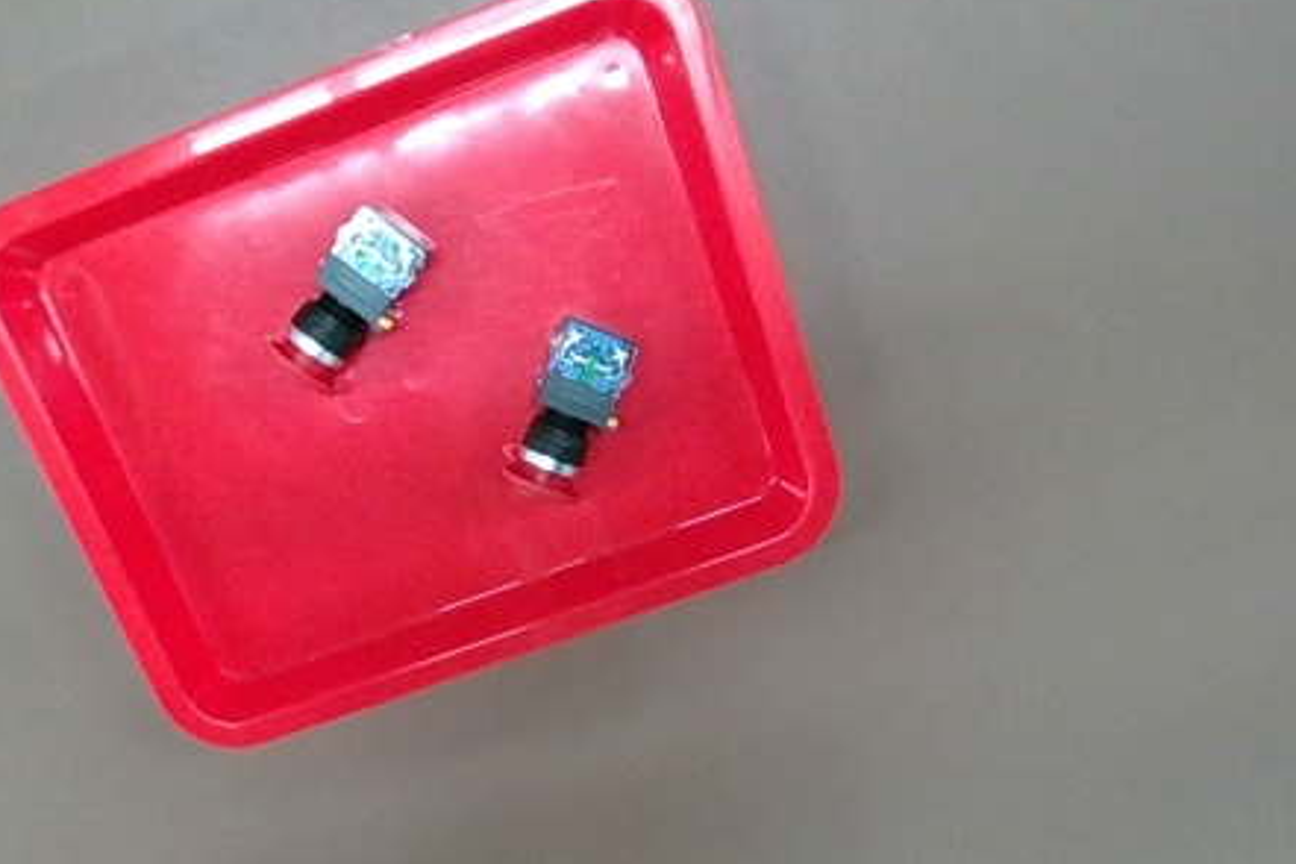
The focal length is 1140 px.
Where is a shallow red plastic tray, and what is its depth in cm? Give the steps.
Location: (310, 556)
Endpoints: (63, 503), (768, 232)
Size in pixels = √((768 - 63)² + (503 - 232)²) = 755 px
Physical size ≈ 32.9 cm
Depth = focal length × physical size / size in pixels = 1140 × 32.9 / 755 = 49.7 cm
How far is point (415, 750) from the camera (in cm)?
57.5
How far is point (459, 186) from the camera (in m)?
0.496
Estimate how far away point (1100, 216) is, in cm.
50.2
